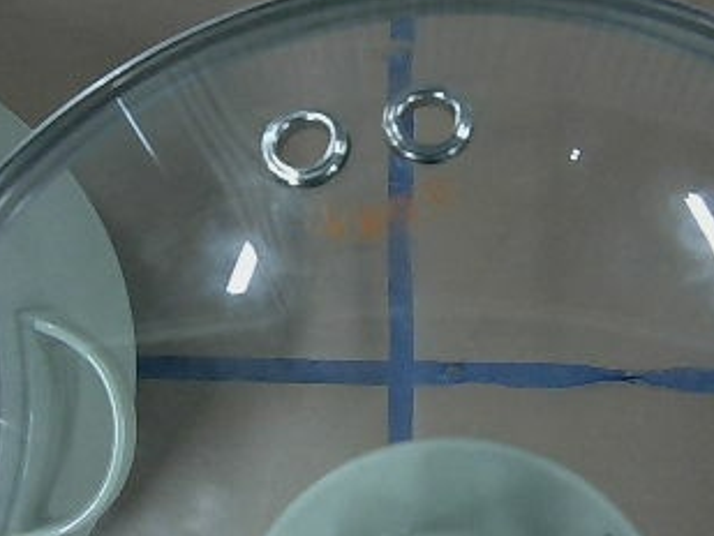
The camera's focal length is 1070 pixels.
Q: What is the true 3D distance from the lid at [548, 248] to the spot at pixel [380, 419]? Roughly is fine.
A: 10 cm.
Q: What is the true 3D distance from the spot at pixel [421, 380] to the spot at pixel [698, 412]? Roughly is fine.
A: 11 cm.
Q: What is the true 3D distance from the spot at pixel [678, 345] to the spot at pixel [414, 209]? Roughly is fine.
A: 12 cm.
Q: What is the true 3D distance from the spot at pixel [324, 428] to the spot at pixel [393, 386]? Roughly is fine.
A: 3 cm.
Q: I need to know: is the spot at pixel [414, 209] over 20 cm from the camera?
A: Yep.
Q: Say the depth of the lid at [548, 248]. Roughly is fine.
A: 41 cm.
